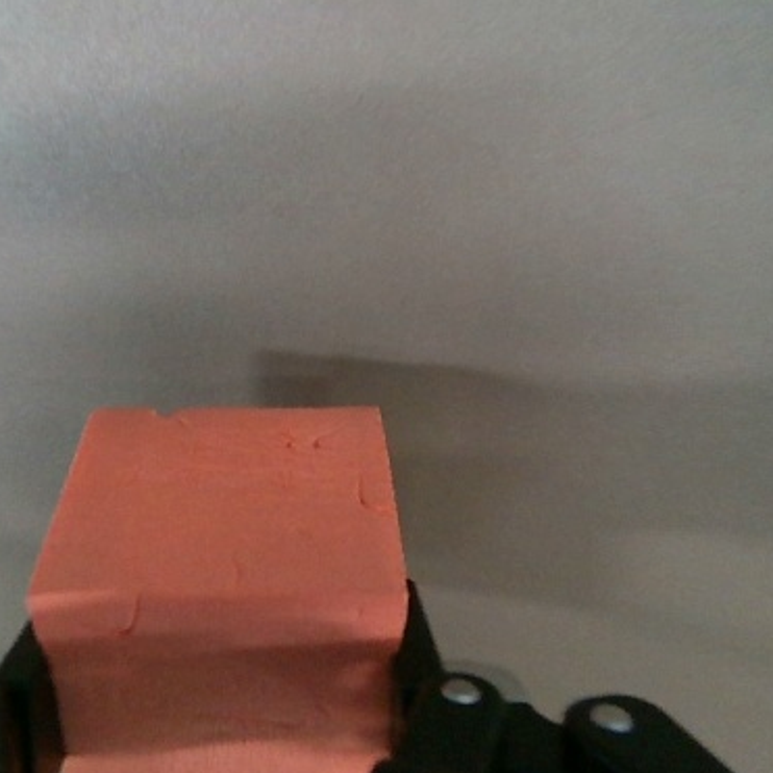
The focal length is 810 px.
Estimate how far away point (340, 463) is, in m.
0.165
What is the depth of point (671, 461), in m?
0.197
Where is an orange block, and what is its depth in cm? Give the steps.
Pixel: (219, 596)
Endpoints: (30, 614), (405, 614)
Size in pixels = 405 - 30 = 375 px
Physical size ≈ 6.3 cm
Depth = focal length × physical size / size in pixels = 810 × 6.3 / 375 = 13.6 cm
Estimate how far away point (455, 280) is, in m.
0.197
